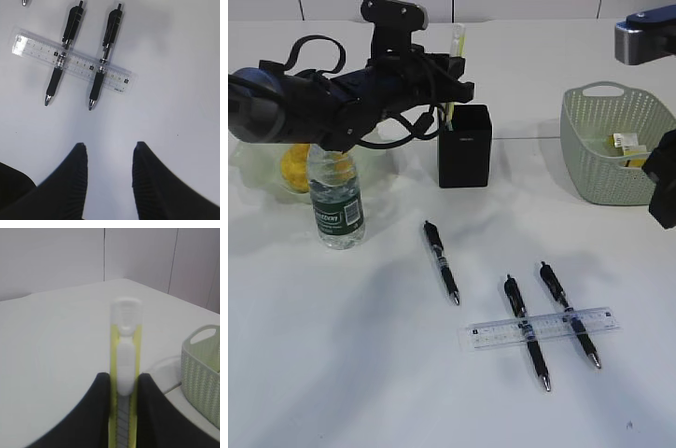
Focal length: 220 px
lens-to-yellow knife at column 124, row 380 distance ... 0.11 metres
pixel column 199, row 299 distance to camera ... 1.38 metres
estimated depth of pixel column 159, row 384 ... 0.40 metres
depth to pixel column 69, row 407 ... 0.36 metres
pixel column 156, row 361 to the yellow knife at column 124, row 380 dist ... 0.36 metres
